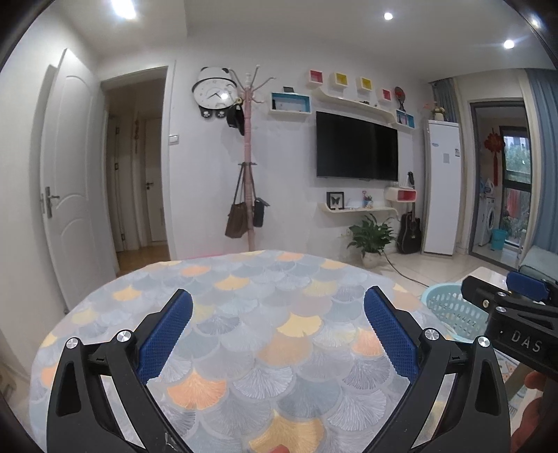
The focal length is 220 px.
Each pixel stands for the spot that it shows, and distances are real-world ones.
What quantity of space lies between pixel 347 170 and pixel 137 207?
2.932m

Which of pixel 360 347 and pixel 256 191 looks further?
pixel 256 191

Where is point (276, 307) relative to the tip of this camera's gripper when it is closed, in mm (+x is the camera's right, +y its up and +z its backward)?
(-5, -75, -166)

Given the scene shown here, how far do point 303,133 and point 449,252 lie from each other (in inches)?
92.01

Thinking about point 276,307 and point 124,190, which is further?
point 124,190

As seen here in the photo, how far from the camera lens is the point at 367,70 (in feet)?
6.026

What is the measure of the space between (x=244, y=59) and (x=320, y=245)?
1.986 metres

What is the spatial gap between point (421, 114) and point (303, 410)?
10.967ft

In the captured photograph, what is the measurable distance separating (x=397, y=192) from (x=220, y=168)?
1866 millimetres

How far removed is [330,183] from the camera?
2.013 metres

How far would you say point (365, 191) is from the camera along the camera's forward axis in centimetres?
215.8

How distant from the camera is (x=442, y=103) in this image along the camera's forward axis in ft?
6.694

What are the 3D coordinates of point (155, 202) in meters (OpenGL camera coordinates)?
(-1.900, 0.435, -2.870)

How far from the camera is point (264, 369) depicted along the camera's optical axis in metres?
0.186

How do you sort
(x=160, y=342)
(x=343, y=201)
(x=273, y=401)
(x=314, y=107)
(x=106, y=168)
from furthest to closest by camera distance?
(x=106, y=168) → (x=343, y=201) → (x=314, y=107) → (x=273, y=401) → (x=160, y=342)

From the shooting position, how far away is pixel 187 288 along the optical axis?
34.0 cm

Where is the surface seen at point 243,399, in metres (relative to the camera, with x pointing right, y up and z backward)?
(-0.032, -0.151, -0.147)

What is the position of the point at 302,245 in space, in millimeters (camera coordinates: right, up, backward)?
(220, -136, -2070)

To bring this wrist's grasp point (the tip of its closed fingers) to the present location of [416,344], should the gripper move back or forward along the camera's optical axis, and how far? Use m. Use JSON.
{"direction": "back", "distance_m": 0.070}

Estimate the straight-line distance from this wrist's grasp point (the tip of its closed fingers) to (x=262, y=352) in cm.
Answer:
13.1

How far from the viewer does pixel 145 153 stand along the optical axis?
105.46 inches

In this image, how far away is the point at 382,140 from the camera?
201.1 centimetres

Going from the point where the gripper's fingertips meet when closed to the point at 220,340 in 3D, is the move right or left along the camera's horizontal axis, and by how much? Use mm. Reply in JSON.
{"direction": "left", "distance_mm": 70}

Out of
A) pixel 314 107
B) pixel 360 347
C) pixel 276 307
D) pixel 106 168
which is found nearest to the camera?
pixel 360 347

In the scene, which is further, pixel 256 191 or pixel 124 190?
pixel 124 190

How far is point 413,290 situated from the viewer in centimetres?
156.5

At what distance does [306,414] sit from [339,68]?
101.55 inches
